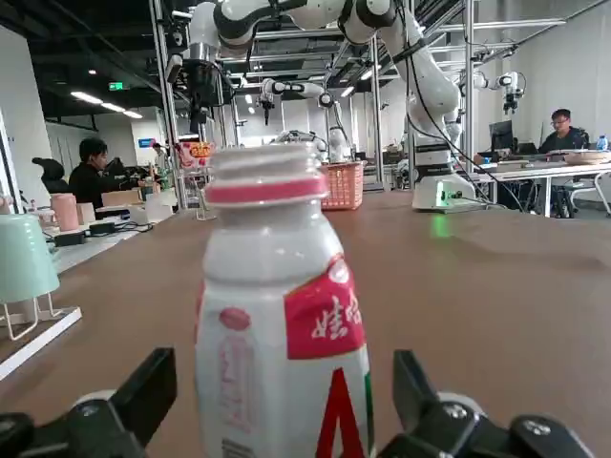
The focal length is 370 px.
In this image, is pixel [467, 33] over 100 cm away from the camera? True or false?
true
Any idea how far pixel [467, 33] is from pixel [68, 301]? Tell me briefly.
About 272.2 cm, straight-line.
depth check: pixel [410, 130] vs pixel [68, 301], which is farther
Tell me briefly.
Pixel [410, 130].
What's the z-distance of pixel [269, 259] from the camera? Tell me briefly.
Depth: 11.9 cm.
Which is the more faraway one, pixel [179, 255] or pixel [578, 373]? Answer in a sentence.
That's pixel [179, 255].
